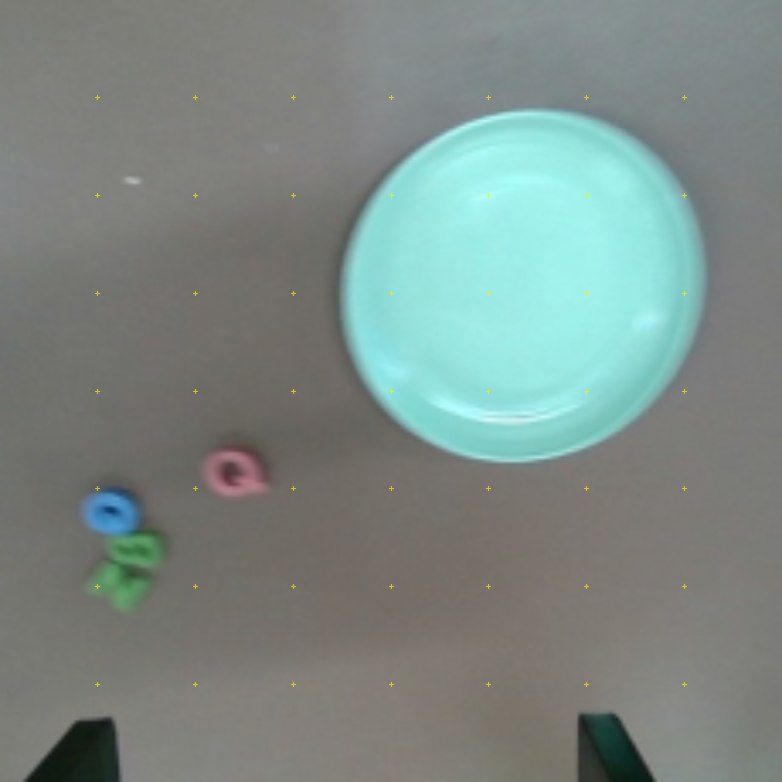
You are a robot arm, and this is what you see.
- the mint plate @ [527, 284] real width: 203 millimetres.
